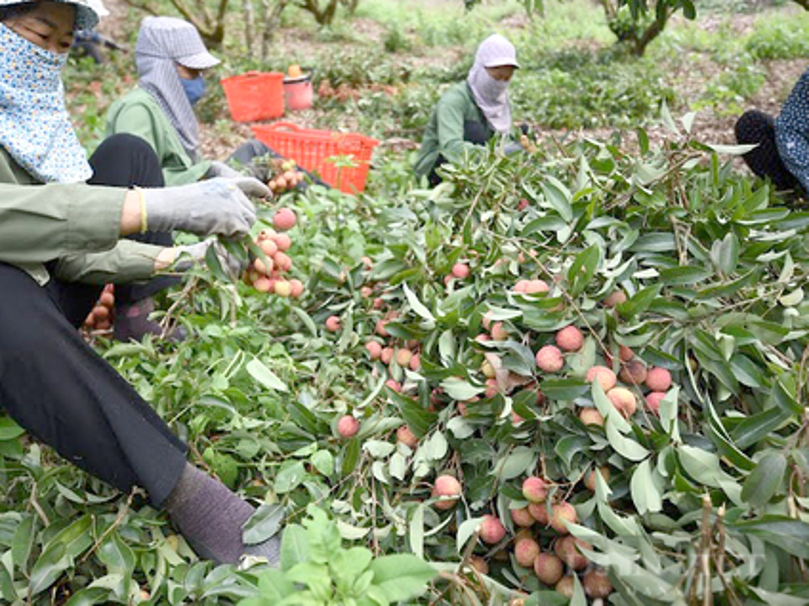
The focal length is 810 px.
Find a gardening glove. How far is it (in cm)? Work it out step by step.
Position in the image: (205, 206)
Edges: (145, 212), (271, 195)
Apparent size = √((271 − 145)² + (212 − 195)²) = 127 px
Physical size ≈ 21.9 cm
Depth = focal length × physical size ÷ apparent size = 810 × 21.9 ÷ 127 = 139.7 cm
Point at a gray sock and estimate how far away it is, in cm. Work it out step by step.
Position in the image: (214, 519)
Edges: (174, 486), (275, 565)
Apparent size = √((275 − 174)² + (565 − 486)²) = 128 px
Physical size ≈ 19.9 cm
Depth = focal length × physical size ÷ apparent size = 810 × 19.9 ÷ 128 = 125.9 cm
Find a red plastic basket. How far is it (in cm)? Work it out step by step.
Position in the image: (323, 153)
Edges: (252, 128), (367, 168)
Apparent size = √((367 − 252)² + (168 − 128)²) = 122 px
Physical size ≈ 44.9 cm
Depth = focal length × physical size ÷ apparent size = 810 × 44.9 ÷ 122 = 298.1 cm
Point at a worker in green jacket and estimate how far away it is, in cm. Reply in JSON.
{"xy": [21, 233], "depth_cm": 119.1}
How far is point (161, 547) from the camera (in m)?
1.241
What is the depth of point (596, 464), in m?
1.215
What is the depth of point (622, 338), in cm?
131.3
